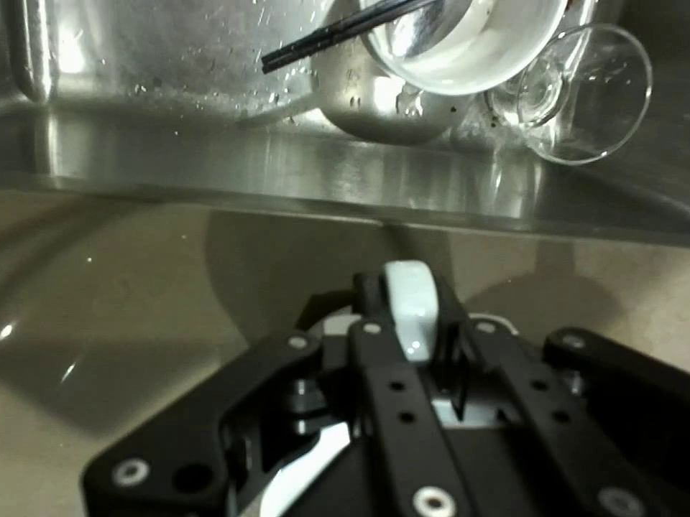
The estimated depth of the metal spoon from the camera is 332 millimetres.
